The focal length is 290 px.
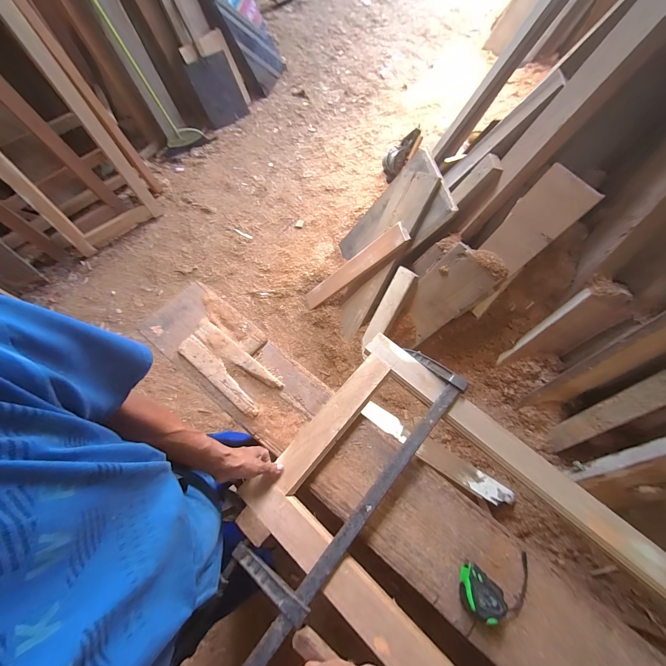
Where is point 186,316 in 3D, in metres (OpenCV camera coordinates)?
(-0.393, -0.045, 0.773)

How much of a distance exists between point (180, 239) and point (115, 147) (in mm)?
528

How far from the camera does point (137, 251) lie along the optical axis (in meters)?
1.613

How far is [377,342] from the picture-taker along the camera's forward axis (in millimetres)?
732

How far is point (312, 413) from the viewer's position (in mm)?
683

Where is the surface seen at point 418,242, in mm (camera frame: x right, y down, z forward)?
(342, -365, 1161)

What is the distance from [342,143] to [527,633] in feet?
7.910

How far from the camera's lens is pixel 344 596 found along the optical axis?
0.515 metres

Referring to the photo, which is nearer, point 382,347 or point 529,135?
point 382,347

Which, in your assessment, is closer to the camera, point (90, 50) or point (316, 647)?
point (316, 647)

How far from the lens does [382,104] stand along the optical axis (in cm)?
216.6

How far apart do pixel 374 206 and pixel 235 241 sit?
81.5 cm

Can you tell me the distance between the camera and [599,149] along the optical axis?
811 millimetres

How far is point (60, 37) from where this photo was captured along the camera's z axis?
1373mm

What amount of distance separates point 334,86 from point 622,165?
6.942ft

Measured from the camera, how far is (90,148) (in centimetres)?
142.8

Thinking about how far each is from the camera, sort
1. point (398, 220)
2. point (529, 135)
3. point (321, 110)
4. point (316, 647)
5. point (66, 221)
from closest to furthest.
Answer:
1. point (316, 647)
2. point (529, 135)
3. point (398, 220)
4. point (66, 221)
5. point (321, 110)

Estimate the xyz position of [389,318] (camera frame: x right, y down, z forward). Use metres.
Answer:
(0.236, -0.059, 1.203)

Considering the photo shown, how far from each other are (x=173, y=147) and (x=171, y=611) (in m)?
2.242

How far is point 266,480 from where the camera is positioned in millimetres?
589

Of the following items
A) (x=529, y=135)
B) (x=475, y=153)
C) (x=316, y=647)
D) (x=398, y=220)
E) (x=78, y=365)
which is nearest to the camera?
(x=78, y=365)

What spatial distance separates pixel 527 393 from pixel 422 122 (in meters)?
2.003

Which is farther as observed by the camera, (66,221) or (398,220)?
(66,221)
